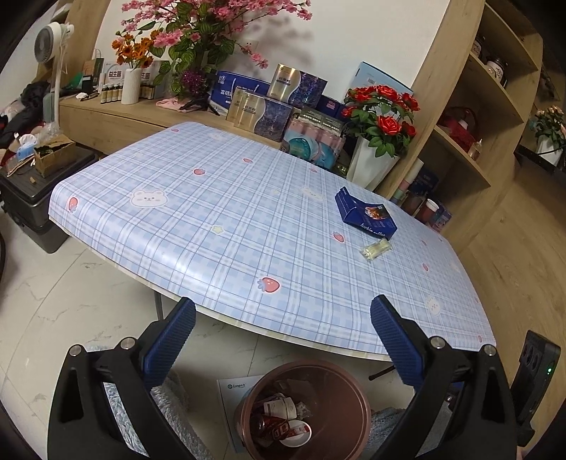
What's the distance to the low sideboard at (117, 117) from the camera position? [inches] 26.5 inches
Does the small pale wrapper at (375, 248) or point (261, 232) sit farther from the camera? The small pale wrapper at (375, 248)
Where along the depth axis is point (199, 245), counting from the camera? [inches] 11.5 inches
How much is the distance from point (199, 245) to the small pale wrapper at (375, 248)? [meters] 0.344 meters
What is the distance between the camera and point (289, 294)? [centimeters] 28.8 centimeters
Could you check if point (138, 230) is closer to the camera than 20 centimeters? No
